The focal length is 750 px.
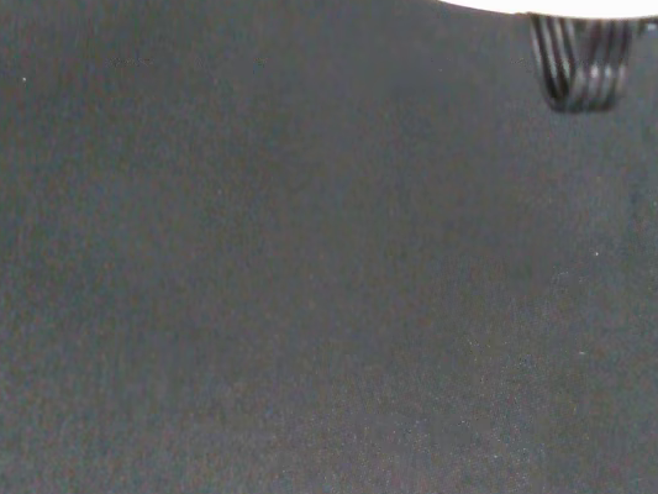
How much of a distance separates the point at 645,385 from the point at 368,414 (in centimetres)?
8.6

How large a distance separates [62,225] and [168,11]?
76 mm

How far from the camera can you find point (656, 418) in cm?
23.1

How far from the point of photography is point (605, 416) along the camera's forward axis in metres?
0.232

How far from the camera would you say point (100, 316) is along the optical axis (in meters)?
0.236

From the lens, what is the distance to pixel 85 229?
0.238 meters

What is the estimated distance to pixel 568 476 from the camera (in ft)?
0.755

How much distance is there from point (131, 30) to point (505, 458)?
0.585ft

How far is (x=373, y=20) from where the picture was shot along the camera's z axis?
0.798ft

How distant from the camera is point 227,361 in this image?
23.4 cm

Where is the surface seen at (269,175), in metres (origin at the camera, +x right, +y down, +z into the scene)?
(-0.019, -0.023, 0.239)

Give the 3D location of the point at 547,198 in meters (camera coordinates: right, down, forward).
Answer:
(0.069, -0.016, 0.238)

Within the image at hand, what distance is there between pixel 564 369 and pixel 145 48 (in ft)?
0.546

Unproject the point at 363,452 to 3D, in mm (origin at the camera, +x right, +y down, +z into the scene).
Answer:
(11, 63, 231)

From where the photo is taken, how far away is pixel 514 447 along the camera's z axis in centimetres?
23.1

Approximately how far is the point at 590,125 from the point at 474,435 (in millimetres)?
105

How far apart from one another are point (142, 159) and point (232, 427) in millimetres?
88

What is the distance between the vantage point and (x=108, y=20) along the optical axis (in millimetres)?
244
